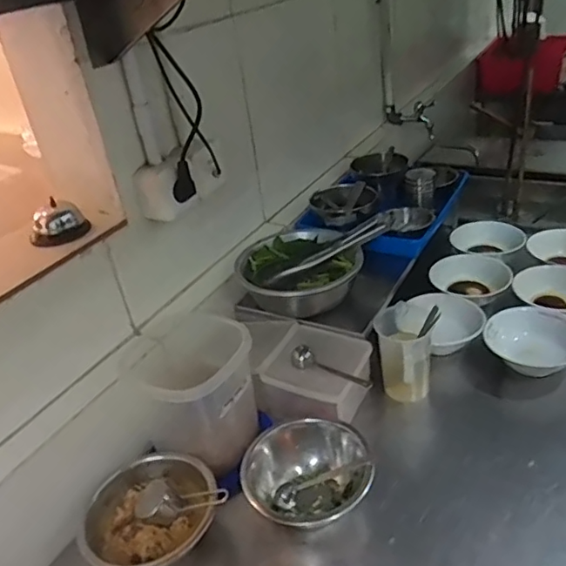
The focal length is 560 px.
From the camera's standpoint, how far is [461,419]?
0.838 metres

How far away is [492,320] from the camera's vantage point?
914mm

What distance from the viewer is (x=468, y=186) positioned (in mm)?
1448

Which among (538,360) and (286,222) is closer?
(538,360)

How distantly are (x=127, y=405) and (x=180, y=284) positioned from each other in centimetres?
21.5

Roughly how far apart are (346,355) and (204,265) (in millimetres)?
279

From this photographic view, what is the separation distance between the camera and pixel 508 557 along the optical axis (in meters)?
0.665

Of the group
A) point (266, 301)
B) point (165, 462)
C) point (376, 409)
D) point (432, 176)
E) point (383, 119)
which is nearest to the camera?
point (165, 462)

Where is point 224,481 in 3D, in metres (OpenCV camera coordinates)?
(-0.078, 0.265, 0.758)

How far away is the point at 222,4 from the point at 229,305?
523 millimetres

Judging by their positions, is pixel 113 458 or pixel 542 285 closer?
pixel 113 458

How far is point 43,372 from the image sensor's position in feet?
2.432

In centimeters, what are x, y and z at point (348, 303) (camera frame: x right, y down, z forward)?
(12.1, 3.7, 102.1)

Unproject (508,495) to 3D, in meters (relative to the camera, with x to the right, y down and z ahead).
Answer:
(0.296, 0.277, 0.729)

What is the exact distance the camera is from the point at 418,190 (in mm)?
1083

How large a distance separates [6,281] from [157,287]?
0.773 feet

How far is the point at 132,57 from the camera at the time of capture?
0.757 m

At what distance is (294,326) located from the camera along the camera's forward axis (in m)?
0.924

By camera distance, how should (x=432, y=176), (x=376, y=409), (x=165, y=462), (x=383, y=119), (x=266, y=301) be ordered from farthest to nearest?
(x=383, y=119) → (x=432, y=176) → (x=266, y=301) → (x=376, y=409) → (x=165, y=462)

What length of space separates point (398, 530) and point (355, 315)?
426mm

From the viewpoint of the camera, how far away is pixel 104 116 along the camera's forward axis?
2.486 feet

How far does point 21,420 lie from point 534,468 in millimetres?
676

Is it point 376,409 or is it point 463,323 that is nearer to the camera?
point 376,409
